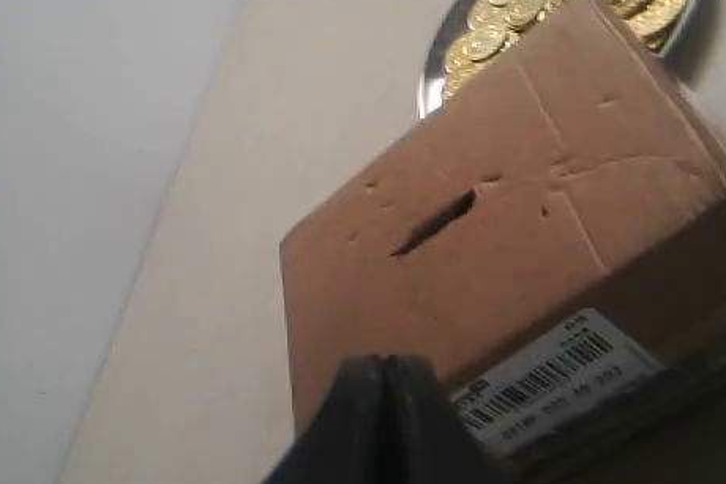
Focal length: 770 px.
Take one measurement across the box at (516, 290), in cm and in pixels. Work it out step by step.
Physical size: about 15.8 cm
Edges: (396, 143), (629, 427)
Size in pixels = sqrt((629 - 396)^2 + (427 - 143)^2) = 367 px
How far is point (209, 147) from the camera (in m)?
0.779
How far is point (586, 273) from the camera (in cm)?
25.6
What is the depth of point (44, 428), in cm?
68.2
